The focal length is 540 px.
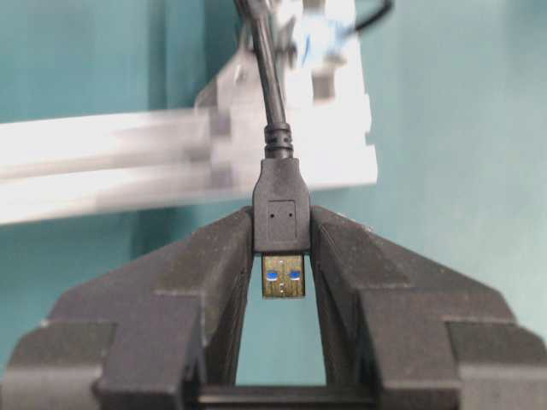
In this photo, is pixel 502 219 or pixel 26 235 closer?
pixel 26 235

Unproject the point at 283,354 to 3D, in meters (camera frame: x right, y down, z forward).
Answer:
(0.008, 0.060, 0.215)

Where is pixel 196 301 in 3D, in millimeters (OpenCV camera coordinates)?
(-10, 14, 78)

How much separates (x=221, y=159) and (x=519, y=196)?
0.435 ft

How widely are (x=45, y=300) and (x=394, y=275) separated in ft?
0.502

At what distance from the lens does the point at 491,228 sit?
229mm

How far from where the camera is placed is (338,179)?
0.622 ft

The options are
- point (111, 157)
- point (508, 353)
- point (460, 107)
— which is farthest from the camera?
point (460, 107)

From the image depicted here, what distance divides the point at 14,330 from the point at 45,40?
10.8 centimetres

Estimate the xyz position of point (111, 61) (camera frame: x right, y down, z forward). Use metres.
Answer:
(-0.058, -0.053, 0.206)

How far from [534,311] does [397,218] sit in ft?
0.243

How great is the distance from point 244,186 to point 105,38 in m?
0.081

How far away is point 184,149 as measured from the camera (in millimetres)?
182

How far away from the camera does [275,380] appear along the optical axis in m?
0.215

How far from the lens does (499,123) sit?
0.230 m

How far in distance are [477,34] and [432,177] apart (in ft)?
0.211

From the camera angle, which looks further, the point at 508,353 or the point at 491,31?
the point at 491,31

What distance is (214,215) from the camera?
0.695 feet

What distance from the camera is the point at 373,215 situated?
0.221 meters

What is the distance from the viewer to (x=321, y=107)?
0.188 meters

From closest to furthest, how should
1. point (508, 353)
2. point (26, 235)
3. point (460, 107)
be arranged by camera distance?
point (508, 353), point (26, 235), point (460, 107)

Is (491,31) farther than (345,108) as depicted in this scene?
Yes

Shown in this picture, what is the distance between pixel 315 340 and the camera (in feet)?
0.713
